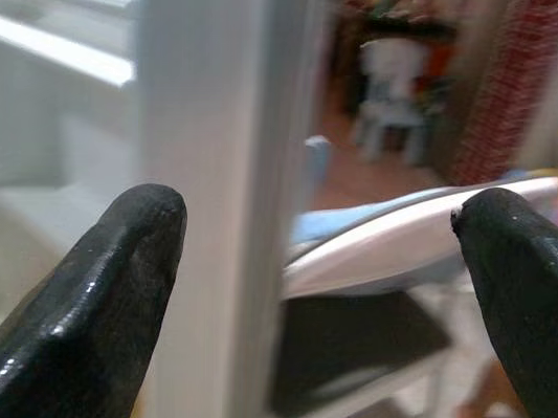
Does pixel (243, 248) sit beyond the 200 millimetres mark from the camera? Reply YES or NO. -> YES
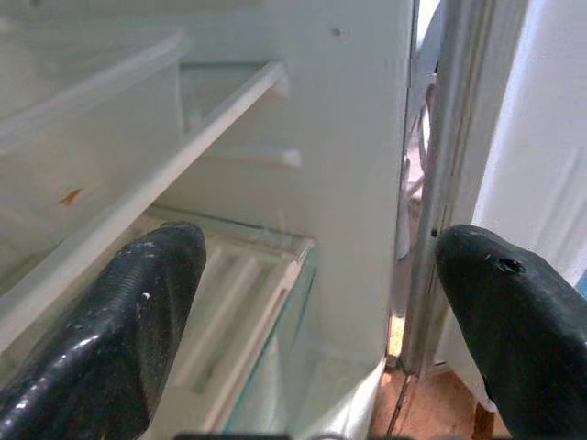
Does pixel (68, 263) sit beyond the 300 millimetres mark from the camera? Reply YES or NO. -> NO
